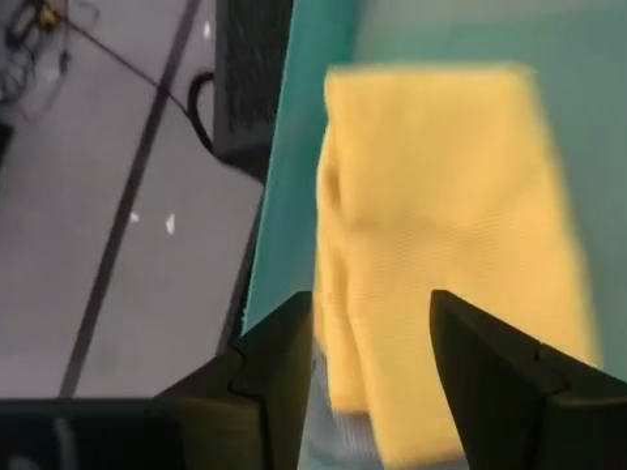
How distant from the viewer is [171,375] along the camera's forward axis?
50.18 inches

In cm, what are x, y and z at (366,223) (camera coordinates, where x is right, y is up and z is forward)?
(2.1, 0.4, 16.7)

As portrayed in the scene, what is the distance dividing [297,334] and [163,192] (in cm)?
146.1

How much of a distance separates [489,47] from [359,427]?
8.38 inches

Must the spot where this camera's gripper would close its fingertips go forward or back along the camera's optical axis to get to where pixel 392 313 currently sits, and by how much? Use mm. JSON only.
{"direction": "forward", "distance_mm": 57}

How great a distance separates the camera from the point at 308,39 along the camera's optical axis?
0.213 meters

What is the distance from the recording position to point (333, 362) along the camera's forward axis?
6.74 inches

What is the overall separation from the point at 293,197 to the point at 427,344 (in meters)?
0.088

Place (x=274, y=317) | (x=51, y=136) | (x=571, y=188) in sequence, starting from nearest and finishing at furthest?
(x=274, y=317) < (x=571, y=188) < (x=51, y=136)

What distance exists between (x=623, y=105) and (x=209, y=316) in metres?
1.196

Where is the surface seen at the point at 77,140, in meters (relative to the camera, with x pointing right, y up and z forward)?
(-0.925, 0.372, 1.703)

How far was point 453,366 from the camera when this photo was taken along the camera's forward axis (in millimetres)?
88

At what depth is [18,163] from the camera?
1.826 metres

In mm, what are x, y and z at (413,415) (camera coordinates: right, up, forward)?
(36, -65, 149)

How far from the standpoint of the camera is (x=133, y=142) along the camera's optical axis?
61.64 inches

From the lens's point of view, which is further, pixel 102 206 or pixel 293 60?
pixel 102 206

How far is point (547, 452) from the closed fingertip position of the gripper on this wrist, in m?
0.056

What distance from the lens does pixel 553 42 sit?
8.46 inches

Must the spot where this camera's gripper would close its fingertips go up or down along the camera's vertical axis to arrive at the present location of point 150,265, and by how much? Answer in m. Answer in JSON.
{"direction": "down", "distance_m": 0.080}

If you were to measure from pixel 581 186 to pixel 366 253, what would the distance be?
0.379 ft

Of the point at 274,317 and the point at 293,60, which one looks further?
the point at 293,60

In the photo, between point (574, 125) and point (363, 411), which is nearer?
point (363, 411)

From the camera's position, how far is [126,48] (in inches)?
66.95

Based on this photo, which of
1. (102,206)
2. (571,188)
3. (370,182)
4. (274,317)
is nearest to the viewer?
(274,317)

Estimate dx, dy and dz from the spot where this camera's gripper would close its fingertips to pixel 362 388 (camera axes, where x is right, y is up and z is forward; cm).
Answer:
(0.4, -4.0, 5.6)

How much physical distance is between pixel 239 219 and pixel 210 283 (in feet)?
0.688

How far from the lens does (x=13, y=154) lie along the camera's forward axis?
1856mm
